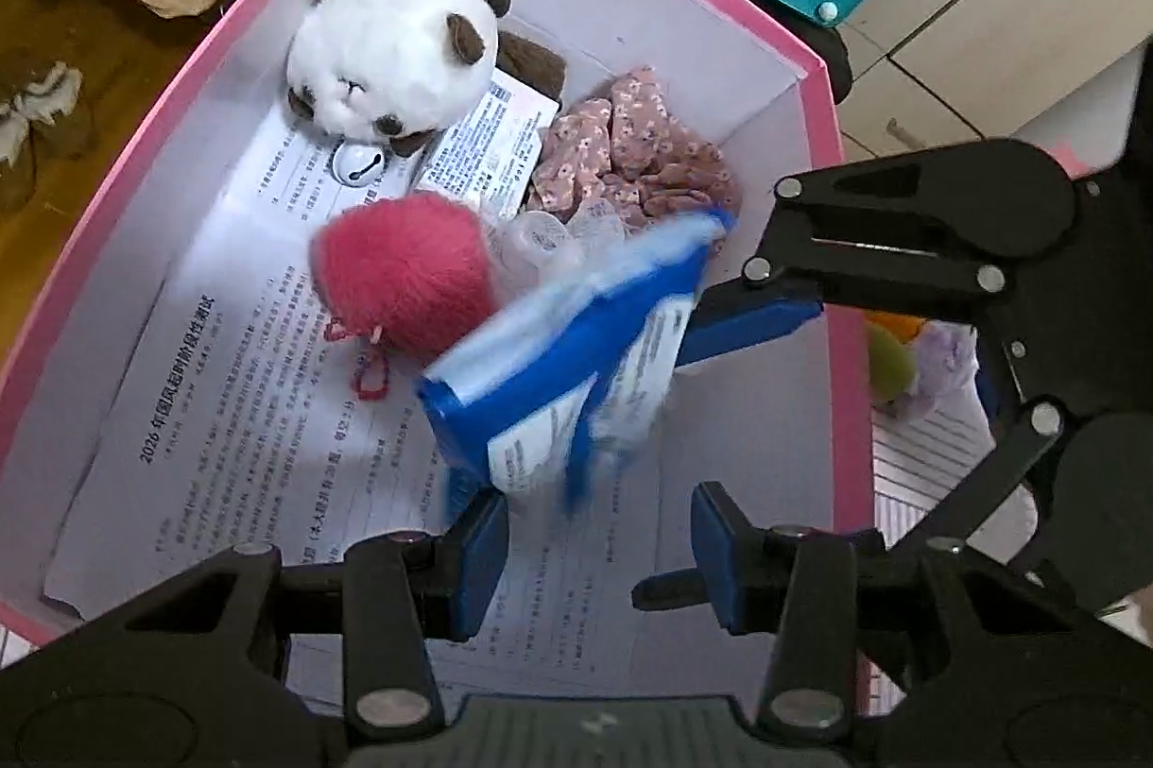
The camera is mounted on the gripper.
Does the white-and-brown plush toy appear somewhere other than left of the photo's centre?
No
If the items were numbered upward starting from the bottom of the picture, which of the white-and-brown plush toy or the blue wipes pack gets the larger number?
The white-and-brown plush toy
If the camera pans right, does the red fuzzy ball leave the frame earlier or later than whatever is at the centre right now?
Earlier
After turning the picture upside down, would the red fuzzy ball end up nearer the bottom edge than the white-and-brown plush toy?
No
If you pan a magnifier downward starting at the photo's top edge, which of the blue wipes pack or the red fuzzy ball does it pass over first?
The red fuzzy ball
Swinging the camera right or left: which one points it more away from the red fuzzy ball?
Right
